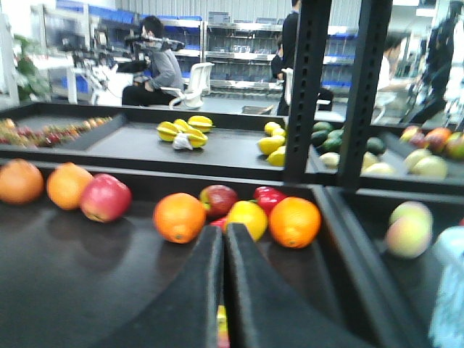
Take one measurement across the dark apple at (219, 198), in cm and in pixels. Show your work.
Physical size ≈ 6.5 cm
Endpoints: (208, 204), (235, 192)
Size in pixels = √((235 − 208)² + (204 − 192)²) = 30 px
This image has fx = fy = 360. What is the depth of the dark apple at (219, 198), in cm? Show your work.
Distance = focal length × physical size / size in pixels = 360 × 6.5 / 30 = 78.0 cm
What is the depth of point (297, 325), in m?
0.064
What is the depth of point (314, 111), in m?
0.792
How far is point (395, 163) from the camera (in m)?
1.231
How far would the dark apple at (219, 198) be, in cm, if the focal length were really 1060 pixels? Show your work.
Distance = focal length × physical size / size in pixels = 1060 × 6.5 / 30 = 229.7 cm
